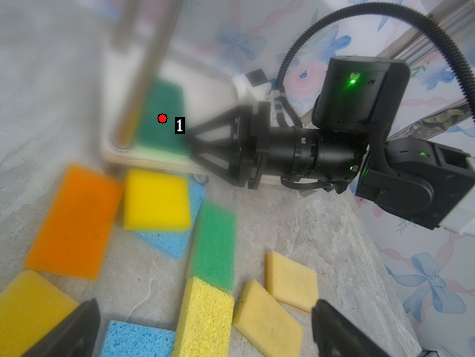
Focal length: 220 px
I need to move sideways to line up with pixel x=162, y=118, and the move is 2.1 inches to the left.
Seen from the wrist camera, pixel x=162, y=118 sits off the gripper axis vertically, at 1.1 inches up.
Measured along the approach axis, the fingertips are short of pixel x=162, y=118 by 9.4 inches.
